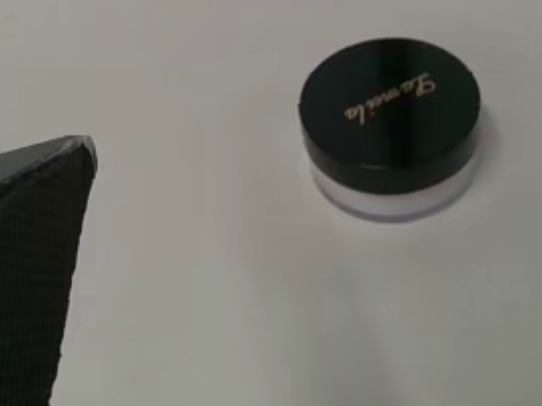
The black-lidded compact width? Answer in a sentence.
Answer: A grasp on the black-lidded compact requires a jaw opening of about 4.8 cm.
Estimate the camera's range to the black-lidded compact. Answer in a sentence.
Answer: The distance from the camera to the black-lidded compact comes out to 22.5 cm.
